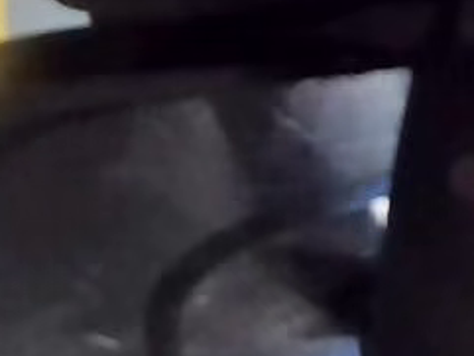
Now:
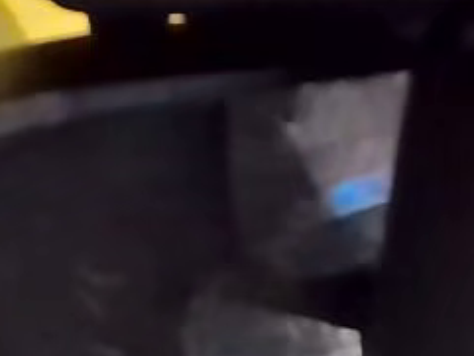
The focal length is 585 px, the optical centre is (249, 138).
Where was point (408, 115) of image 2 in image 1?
on the gripper
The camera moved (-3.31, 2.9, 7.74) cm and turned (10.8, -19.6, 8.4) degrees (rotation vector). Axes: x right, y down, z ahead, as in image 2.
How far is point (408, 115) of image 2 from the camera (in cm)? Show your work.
Match in image 1: it moves with the camera, so can't triangulate
Depth by eye ≈ 6.8 cm
